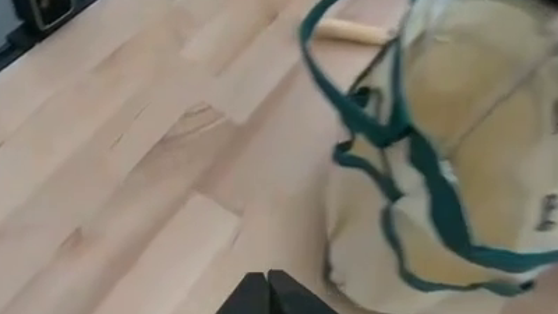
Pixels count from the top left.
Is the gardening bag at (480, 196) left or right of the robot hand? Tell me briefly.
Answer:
Looks like right.
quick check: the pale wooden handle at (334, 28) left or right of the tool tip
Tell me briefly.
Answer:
For the pale wooden handle at (334, 28), it's right.
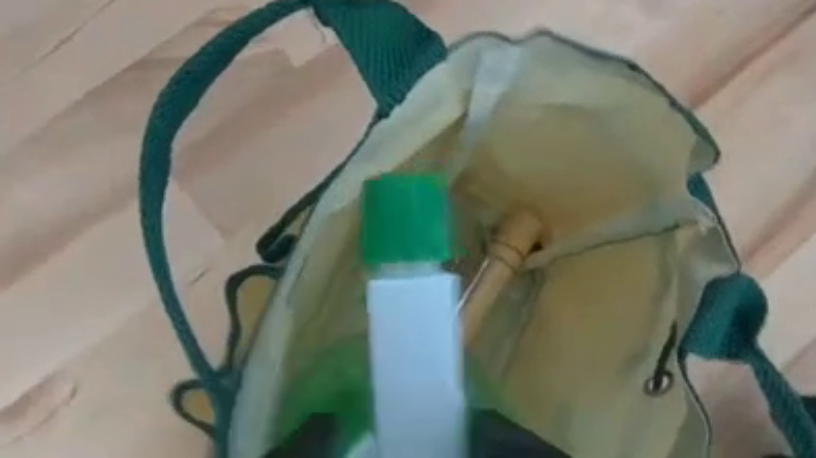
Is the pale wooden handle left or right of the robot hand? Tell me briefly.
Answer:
Looks like right.
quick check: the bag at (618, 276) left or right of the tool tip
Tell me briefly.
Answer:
For the bag, it's right.
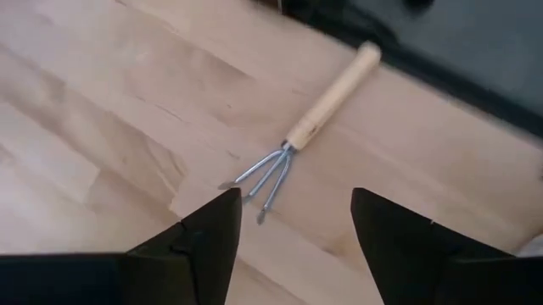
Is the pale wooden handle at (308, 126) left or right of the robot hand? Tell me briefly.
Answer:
Looks like right.
